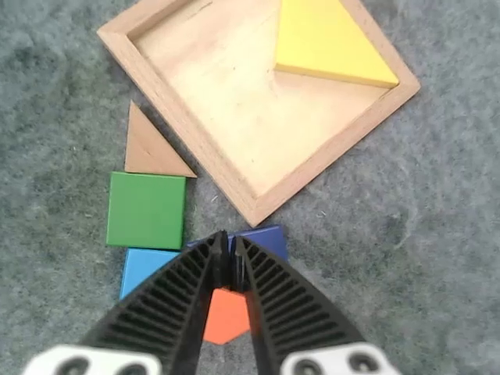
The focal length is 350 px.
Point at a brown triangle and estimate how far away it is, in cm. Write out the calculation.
Position in the image: (152, 149)
Edge pixels: (126, 171), (164, 138)
Size in the image = sqrt((164 - 126)^2 + (171 - 138)^2) = 50 px
True size ≈ 2.6 cm
Distance = focal length * true size / size in the image = 350 * 2.6 / 50 = 18.2 cm
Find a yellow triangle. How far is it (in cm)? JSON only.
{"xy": [328, 43], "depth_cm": 19.9}
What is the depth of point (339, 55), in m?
0.199
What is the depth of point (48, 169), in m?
0.182
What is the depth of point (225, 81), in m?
0.196
